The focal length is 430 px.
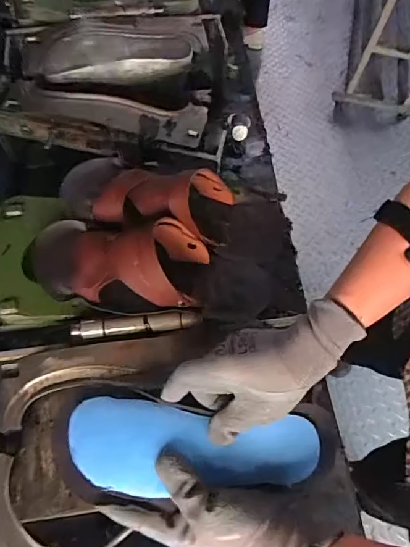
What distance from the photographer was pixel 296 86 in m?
1.949

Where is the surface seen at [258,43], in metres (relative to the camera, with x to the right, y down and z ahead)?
(0.260, -1.119, 2.075)

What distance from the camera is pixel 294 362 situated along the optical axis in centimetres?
36.7

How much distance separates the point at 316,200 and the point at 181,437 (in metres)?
1.366

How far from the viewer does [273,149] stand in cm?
174.8

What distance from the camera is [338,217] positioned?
5.091ft

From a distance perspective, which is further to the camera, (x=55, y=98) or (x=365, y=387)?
(x=365, y=387)

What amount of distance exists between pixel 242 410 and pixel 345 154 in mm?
1564

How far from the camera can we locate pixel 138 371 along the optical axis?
452 mm

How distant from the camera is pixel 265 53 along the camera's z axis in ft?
6.748

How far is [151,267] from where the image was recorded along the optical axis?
0.436 meters

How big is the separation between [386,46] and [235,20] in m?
0.735

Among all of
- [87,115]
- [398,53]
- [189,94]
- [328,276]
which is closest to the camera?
[87,115]

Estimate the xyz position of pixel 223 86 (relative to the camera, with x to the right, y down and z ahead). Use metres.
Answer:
(0.038, -0.393, 0.897)

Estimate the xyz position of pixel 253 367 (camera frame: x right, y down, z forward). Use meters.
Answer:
(0.042, 0.082, 0.372)

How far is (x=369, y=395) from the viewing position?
2.453 ft

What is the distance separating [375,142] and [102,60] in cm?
137.1

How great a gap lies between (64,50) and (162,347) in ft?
1.729

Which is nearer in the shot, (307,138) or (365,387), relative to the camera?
(365,387)

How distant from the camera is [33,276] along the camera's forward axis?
1.612ft

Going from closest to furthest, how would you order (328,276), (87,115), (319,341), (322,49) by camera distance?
(319,341) → (87,115) → (328,276) → (322,49)

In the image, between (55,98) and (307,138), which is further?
(307,138)

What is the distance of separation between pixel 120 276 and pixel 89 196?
142mm
